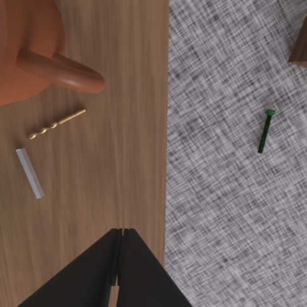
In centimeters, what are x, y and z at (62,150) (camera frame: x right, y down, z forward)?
(-6.9, -0.2, 21.0)

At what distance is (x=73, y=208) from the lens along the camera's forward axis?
22.4cm

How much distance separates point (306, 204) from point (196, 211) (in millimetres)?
92

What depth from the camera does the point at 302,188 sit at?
8.93 inches

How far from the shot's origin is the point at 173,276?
0.25 m

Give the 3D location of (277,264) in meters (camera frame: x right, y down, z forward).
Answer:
(0.110, 0.099, 0.248)

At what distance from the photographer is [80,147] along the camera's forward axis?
0.687ft

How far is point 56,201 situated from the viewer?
0.728 feet

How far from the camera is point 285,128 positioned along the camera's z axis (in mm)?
211

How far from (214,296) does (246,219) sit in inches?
3.26

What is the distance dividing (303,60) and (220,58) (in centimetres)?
5.2

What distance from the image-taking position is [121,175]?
217 mm

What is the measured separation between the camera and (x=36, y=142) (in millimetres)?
207

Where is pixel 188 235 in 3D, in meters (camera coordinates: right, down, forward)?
(0.030, 0.070, 0.237)

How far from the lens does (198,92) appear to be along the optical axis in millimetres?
201

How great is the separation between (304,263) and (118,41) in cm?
24.3
